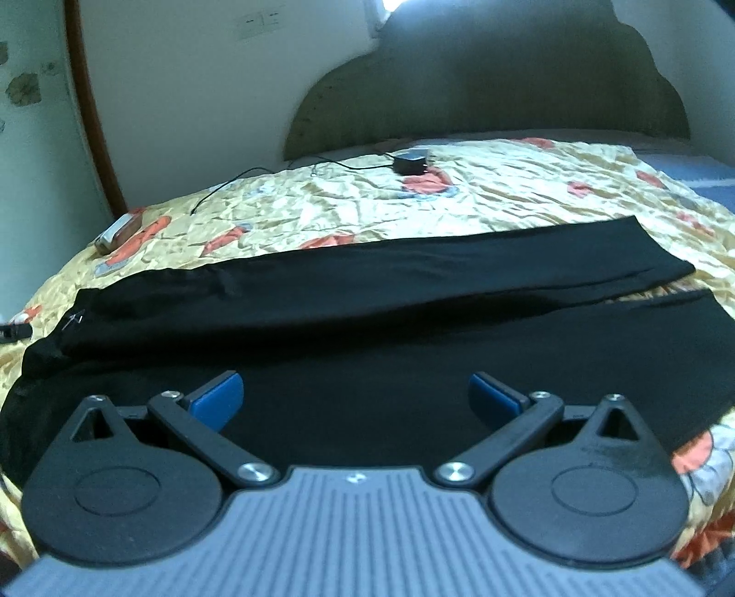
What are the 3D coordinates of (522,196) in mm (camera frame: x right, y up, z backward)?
(245, 147, -459)

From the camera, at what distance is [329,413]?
0.21 metres

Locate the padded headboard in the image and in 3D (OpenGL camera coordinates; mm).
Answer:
(483,101), at (447, 696, -1038)

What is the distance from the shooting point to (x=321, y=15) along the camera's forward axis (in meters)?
0.89

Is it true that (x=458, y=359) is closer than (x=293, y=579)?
No

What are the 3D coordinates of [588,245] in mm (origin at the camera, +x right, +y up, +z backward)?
(257, 55, -319)

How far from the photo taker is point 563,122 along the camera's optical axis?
1072 millimetres

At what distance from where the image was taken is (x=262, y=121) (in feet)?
3.53

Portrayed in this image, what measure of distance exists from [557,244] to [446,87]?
954 millimetres

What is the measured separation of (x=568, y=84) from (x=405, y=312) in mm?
1372

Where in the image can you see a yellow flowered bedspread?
[483,198]

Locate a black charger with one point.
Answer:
(411, 163)

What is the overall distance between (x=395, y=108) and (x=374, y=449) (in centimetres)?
113.8

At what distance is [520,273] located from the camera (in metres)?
0.30

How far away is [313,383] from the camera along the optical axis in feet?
0.77

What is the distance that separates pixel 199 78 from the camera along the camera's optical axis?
3.135ft

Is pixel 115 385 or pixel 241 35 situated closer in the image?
pixel 115 385

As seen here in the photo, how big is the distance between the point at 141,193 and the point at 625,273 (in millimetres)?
1512

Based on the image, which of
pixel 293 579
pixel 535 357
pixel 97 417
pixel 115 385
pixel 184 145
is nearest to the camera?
pixel 293 579

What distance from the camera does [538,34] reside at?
2.914 feet
